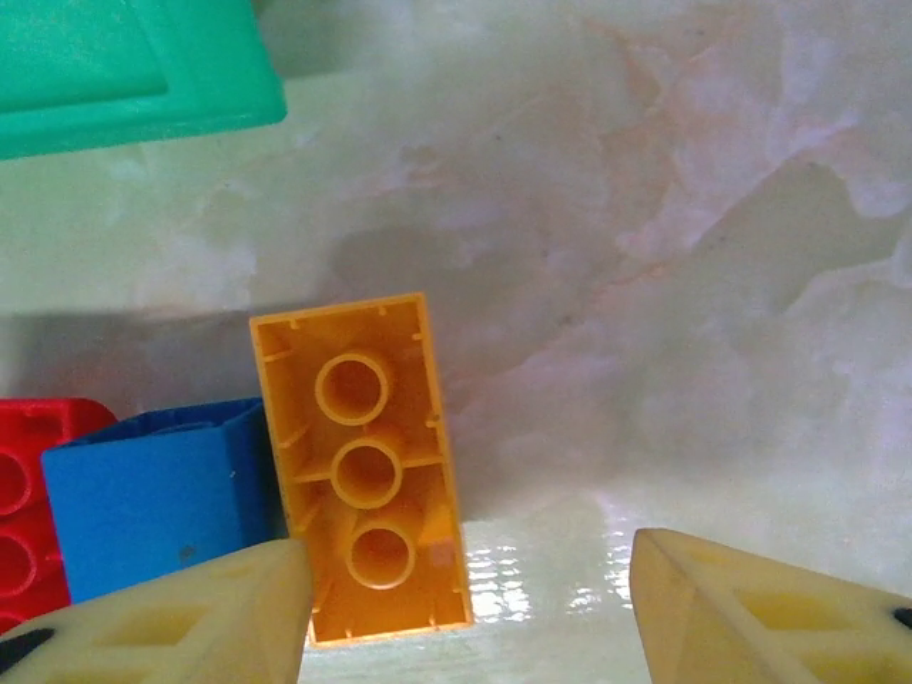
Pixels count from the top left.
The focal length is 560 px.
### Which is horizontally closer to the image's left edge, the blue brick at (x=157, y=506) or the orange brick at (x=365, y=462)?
the blue brick

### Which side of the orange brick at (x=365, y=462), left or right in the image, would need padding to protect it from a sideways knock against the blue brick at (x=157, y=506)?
left

